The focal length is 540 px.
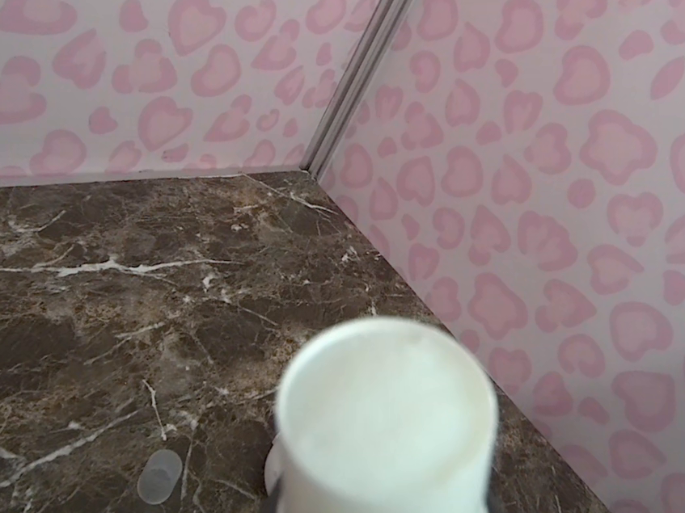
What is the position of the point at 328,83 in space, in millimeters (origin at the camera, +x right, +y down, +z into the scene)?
(-21, -258, 840)

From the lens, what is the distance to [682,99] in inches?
23.22

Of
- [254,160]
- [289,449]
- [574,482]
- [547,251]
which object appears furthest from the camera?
[254,160]

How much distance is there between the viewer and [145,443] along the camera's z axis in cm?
45.4

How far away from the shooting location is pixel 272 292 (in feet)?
2.115

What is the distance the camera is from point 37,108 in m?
0.576

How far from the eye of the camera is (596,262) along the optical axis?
2.236 ft

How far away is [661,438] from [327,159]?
1.987 feet

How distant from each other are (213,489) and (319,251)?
0.350 m

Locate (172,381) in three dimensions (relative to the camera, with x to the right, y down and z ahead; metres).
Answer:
(-0.147, 0.099, 0.503)

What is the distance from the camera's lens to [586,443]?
0.724 m

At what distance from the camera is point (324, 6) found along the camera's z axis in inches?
28.57

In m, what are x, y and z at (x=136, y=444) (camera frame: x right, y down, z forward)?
(-0.157, 0.132, 0.450)

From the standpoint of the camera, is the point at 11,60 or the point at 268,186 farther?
the point at 268,186

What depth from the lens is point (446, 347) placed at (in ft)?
0.210

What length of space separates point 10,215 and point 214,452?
29.5cm

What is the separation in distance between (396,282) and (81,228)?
40.4cm

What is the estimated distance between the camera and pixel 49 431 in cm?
42.8

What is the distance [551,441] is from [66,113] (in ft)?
2.344

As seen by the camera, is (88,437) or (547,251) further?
(547,251)

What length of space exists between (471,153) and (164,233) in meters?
0.426

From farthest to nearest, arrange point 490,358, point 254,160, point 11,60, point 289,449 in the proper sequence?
point 254,160 > point 490,358 > point 11,60 > point 289,449
